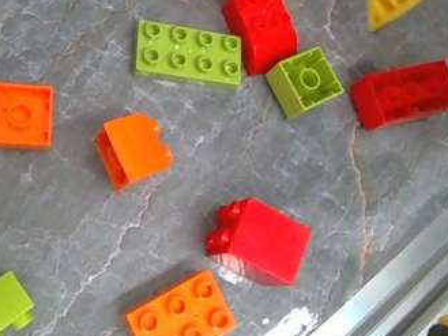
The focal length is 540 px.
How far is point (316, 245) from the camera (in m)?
0.312
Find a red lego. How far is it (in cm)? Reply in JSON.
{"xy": [260, 244], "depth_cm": 26.8}
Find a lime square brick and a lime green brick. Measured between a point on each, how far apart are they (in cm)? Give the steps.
Lime square brick: at (302, 80), depth ≈ 32.5 cm
Lime green brick: at (170, 51), depth ≈ 31.0 cm
Gap in the image plane ≈ 8.2 cm
Depth gap = 32.5 − 31.0 = 1.5 cm
Distance = √(gap in the image plane² + depth gap²) = √(8.2² + 1.5²) = 8.3 cm
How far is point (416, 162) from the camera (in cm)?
34.6
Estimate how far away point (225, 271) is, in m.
0.293
